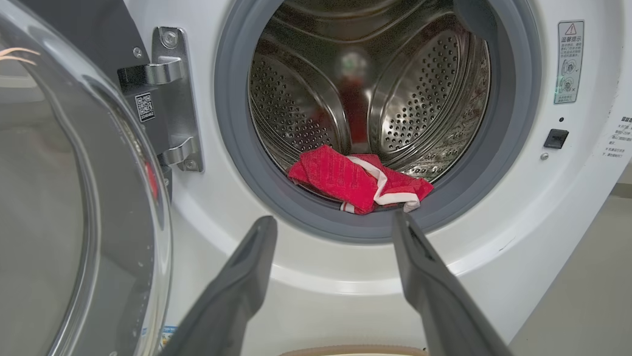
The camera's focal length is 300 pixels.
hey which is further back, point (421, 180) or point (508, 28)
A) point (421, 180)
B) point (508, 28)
A
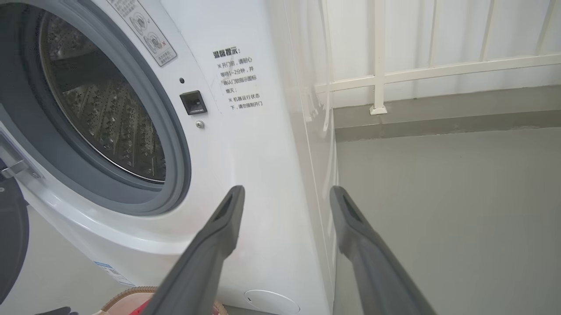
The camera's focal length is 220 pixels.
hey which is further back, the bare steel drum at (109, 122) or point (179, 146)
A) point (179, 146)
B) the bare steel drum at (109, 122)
B
